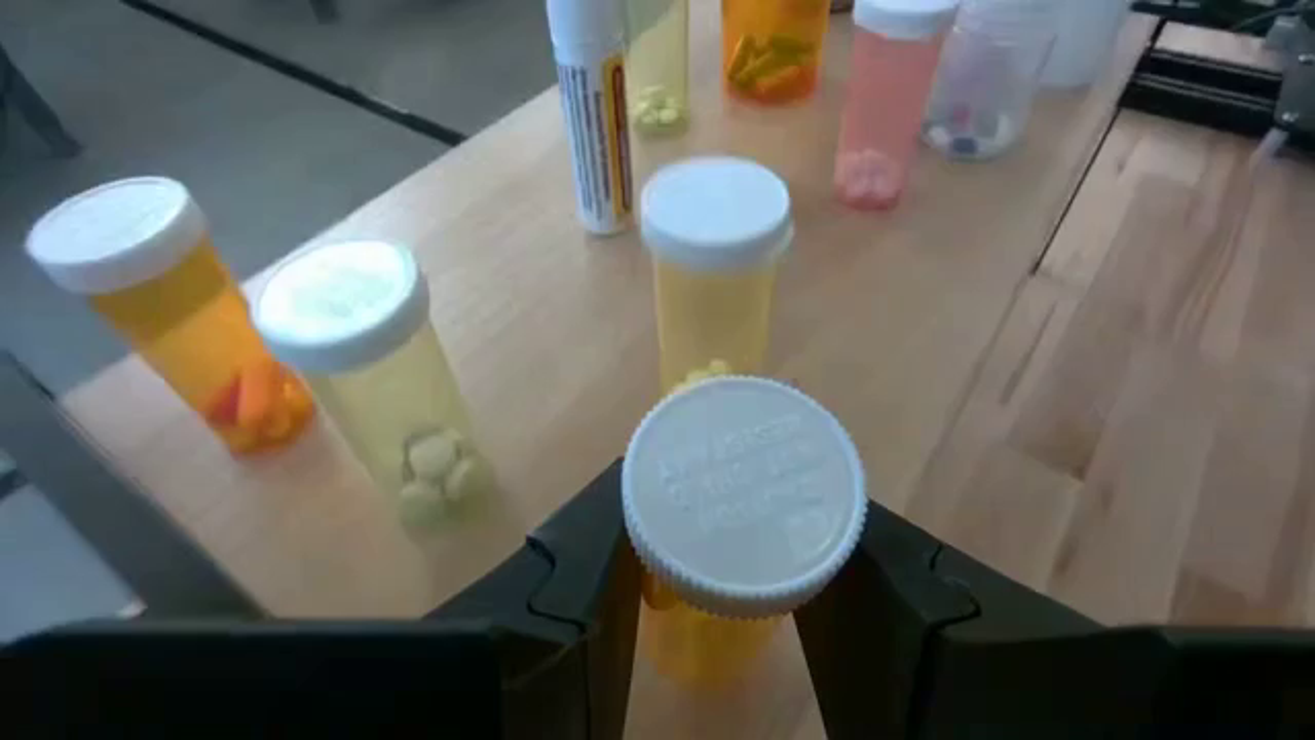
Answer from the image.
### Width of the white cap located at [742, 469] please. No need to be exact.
about 1 in

